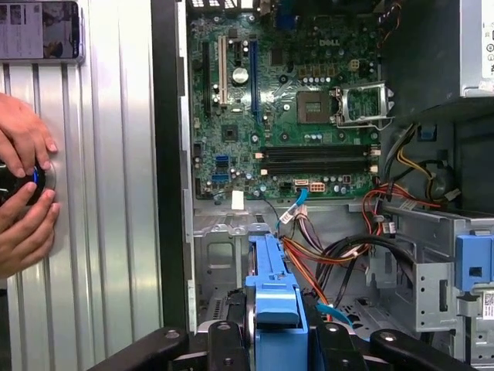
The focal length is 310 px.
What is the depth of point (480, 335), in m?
0.266
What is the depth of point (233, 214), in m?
0.375
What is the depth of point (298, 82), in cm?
39.7
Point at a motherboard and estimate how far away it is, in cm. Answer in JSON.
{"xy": [287, 98], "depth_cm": 39.8}
